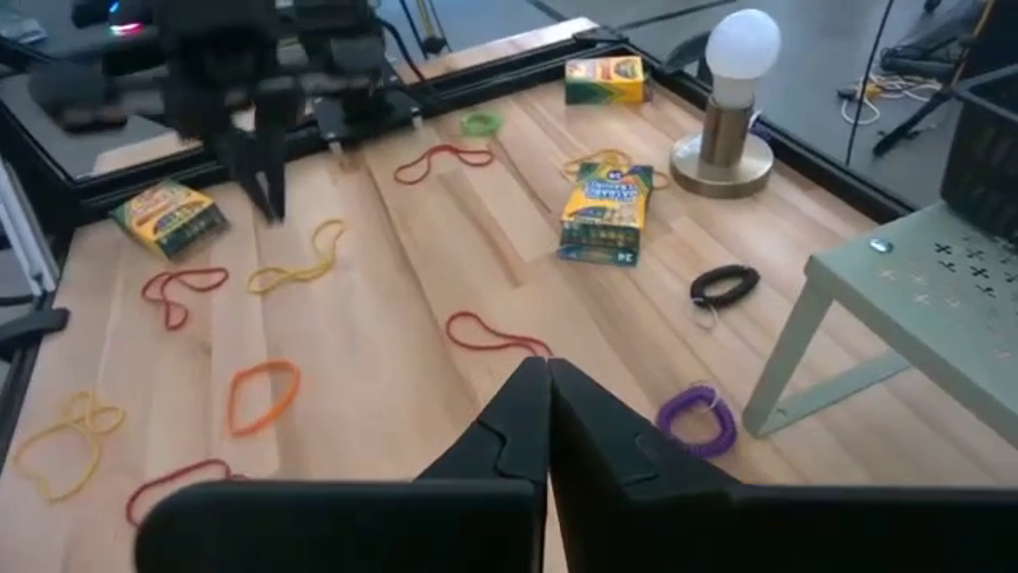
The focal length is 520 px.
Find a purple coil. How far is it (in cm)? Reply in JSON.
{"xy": [697, 395], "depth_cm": 35.0}
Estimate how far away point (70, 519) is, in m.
0.343
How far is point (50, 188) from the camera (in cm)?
55.3
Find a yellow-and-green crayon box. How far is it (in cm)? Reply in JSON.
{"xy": [606, 80], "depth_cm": 63.7}
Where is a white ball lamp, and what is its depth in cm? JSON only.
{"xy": [722, 159], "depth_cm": 49.8}
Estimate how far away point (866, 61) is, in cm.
239.3
